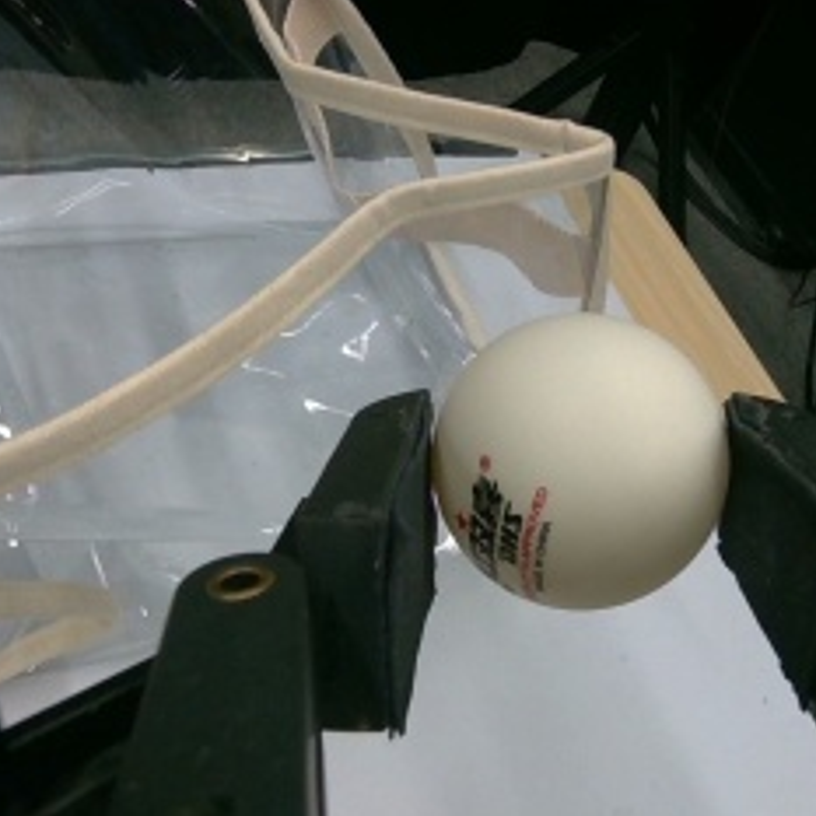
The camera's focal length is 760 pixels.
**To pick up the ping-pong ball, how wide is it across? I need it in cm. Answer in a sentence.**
I'd say 3.5 cm.

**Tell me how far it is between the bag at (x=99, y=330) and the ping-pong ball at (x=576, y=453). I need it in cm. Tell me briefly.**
Roughly 33.4 cm.

